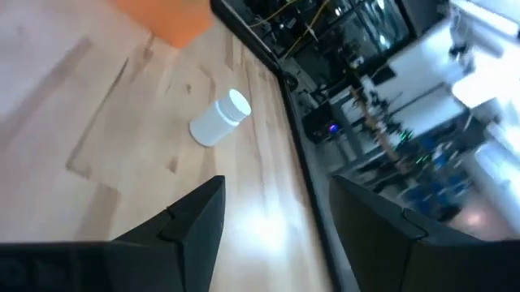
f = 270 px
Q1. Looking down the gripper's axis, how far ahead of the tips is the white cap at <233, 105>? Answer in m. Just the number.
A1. 0.193

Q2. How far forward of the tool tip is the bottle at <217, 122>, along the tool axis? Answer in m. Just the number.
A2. 0.198

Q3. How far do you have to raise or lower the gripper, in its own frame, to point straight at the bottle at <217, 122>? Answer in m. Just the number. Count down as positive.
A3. 0.027

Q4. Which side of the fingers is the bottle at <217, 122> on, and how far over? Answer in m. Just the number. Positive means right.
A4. -0.057

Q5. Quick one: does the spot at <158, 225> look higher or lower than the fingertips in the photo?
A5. lower

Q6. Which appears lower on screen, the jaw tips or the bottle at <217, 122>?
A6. the jaw tips

